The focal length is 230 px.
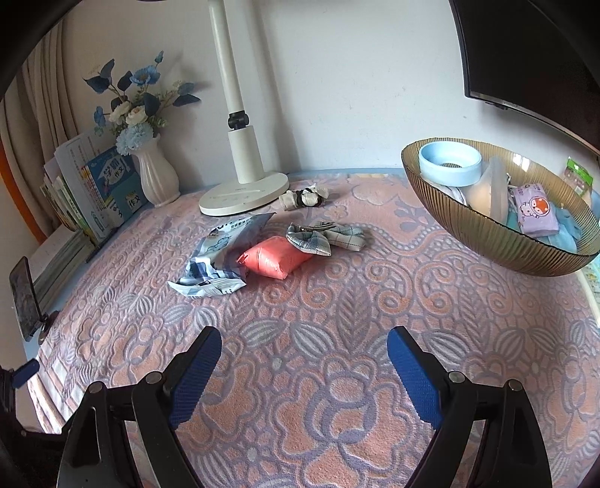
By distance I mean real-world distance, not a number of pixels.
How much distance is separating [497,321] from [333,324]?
5.29 inches

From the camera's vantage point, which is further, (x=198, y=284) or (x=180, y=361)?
(x=198, y=284)

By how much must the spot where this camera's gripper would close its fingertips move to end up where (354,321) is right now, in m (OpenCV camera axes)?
(0.037, 0.005, 0.036)

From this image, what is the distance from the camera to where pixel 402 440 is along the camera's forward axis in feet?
0.310

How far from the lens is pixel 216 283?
0.181 m

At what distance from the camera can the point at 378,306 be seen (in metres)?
0.170

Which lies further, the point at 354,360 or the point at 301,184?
the point at 301,184

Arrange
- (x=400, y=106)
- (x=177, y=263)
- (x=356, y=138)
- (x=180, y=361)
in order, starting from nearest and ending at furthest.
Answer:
(x=180, y=361) < (x=177, y=263) < (x=400, y=106) < (x=356, y=138)

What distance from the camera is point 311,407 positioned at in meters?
0.123

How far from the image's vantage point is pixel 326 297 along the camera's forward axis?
7.34 inches

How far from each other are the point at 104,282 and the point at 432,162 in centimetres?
46.9

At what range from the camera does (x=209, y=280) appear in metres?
0.184

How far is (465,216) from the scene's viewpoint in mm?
133

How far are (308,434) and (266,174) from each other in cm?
41.0

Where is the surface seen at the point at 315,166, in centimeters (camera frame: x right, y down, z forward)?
(2.5, -19.7, 43.2)

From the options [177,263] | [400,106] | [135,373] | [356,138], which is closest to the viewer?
[135,373]

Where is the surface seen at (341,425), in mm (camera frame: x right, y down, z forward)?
(23, 94, 111)

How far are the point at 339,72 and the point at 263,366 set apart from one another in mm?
435

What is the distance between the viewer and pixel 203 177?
1.622ft

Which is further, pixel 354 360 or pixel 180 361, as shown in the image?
pixel 354 360

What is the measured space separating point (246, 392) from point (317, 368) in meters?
0.051

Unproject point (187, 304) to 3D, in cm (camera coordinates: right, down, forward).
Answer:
(-11.5, 3.9, 20.9)

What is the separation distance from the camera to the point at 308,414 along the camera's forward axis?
12.0 centimetres

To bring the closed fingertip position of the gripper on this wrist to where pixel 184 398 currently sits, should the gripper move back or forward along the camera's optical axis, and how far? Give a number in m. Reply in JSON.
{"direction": "back", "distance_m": 0.064}

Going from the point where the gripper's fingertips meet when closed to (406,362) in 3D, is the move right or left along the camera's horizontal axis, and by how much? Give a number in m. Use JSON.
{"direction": "right", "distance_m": 0.044}

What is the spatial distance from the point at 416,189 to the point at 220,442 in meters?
0.256

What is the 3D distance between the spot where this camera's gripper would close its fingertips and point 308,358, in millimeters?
34
